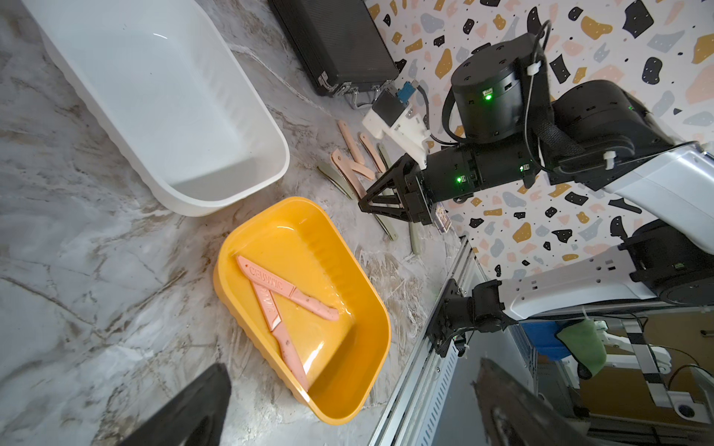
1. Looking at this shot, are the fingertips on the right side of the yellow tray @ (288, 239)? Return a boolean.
true
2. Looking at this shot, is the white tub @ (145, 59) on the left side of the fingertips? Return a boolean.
true
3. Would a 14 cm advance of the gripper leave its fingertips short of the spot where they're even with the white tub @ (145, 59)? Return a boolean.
true
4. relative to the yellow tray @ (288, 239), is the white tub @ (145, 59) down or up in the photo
up
